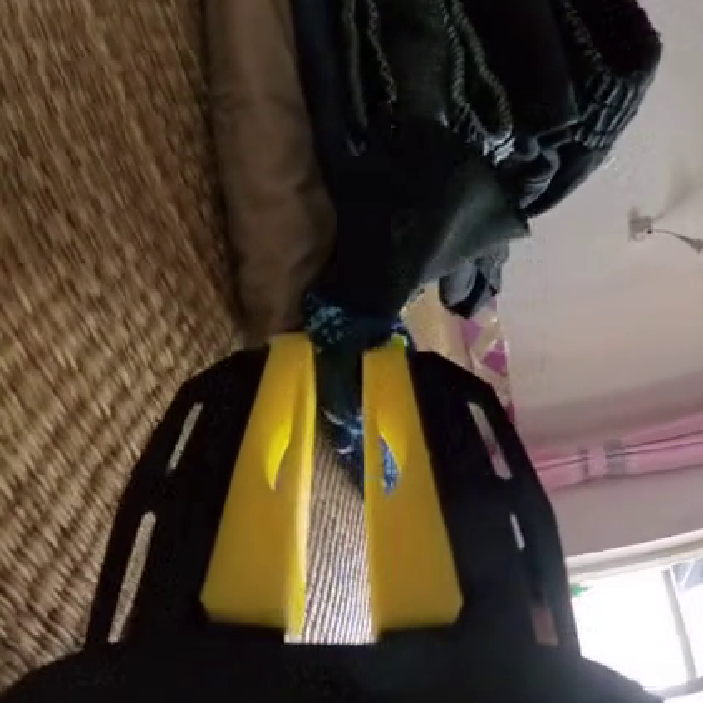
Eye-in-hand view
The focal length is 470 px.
<question>Does point (x=113, y=474) fall at a range of less than 300mm from the camera? Yes or no?</question>
<answer>Yes.</answer>
<question>Has point (x=351, y=120) got more than 110mm of space between it and the camera? Yes or no?</question>
<answer>Yes.</answer>
<question>Based on this photo, what's the distance between point (x=376, y=90) and point (x=138, y=388) (millimeters)?</question>
<answer>About 186mm.</answer>
